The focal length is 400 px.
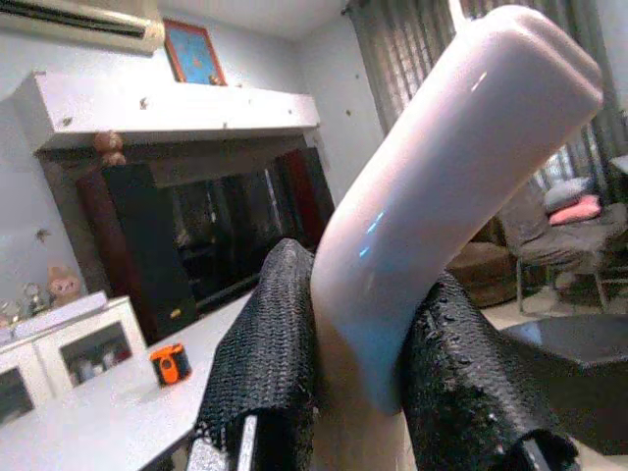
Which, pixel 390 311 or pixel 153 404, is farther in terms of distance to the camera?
pixel 153 404

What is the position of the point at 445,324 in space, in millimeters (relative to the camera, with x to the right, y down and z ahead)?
(21, 15, 64)

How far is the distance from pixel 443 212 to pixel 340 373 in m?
0.03

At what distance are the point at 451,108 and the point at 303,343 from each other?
44 mm

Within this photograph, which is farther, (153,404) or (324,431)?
(153,404)

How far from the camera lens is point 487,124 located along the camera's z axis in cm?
6.1

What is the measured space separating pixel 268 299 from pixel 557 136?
5.5 centimetres

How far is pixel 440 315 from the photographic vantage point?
0.07m

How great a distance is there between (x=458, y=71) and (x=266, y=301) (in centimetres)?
4.9

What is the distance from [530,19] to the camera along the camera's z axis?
0.06m

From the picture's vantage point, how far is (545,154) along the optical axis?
2.57 inches

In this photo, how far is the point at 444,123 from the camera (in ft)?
0.21

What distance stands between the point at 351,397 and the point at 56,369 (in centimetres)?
147.7

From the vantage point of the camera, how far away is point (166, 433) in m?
0.70

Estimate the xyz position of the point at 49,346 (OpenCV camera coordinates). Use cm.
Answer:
(-82.2, 35.4, 124.0)

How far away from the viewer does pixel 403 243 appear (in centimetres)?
6.5

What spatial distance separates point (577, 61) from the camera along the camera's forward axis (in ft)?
0.20

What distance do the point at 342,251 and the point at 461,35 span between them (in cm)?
4.1

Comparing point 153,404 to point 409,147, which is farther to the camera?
point 153,404

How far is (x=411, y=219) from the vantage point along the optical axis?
6.5cm

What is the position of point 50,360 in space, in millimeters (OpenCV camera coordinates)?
(-817, 396, 1237)
